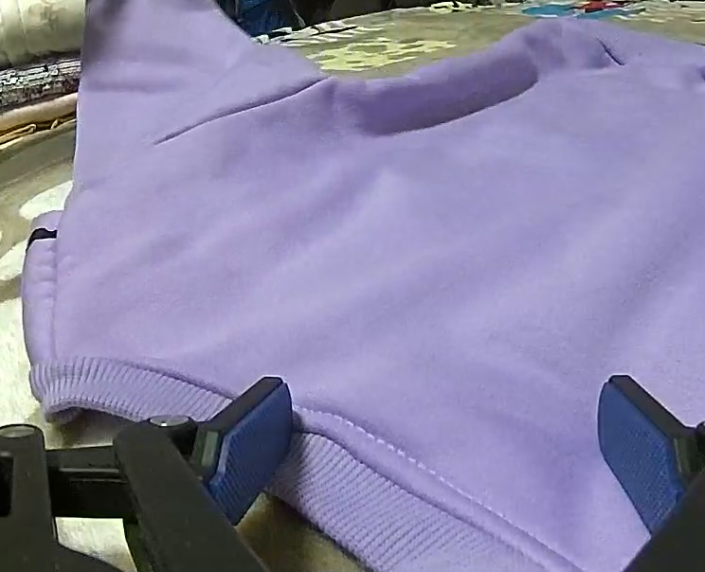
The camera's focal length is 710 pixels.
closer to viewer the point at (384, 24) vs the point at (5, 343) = The point at (5, 343)
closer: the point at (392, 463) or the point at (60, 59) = The point at (392, 463)
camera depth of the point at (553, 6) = 95.5 centimeters
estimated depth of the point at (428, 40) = 70.5 centimeters
